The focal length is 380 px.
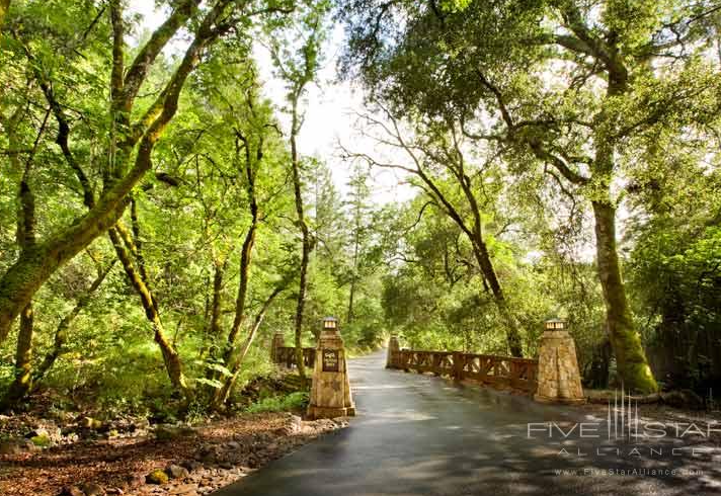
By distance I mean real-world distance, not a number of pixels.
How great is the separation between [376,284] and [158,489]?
36530 mm

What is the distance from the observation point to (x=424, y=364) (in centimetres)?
1835

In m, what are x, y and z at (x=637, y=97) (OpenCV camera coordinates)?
(5.67, -3.10, 8.18)

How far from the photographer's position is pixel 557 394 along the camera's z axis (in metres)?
9.34

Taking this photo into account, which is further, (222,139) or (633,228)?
(633,228)

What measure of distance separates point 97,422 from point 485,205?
14.6 m

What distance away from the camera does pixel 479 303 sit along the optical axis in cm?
1513

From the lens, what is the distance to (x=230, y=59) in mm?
7395

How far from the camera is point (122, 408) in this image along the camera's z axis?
8525 millimetres

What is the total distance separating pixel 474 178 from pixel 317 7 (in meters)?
10.1

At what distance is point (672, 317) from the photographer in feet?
41.1

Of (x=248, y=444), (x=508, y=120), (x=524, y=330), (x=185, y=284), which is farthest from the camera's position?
(x=524, y=330)

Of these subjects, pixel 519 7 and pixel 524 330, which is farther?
pixel 524 330

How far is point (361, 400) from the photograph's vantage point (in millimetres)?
10365

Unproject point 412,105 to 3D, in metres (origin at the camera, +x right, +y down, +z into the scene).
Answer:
(1.56, -4.33, 11.72)

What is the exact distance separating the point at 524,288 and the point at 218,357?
10.6m

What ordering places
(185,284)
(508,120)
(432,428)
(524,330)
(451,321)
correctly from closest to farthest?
(432,428) < (185,284) < (508,120) < (524,330) < (451,321)

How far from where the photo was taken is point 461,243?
64.4ft

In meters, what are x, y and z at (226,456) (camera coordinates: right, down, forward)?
(-1.79, 2.75, 5.03)

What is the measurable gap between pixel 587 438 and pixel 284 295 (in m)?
10.6

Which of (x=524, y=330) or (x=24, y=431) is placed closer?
(x=24, y=431)

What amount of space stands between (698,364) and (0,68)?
1754 centimetres

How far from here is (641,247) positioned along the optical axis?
13.6 meters
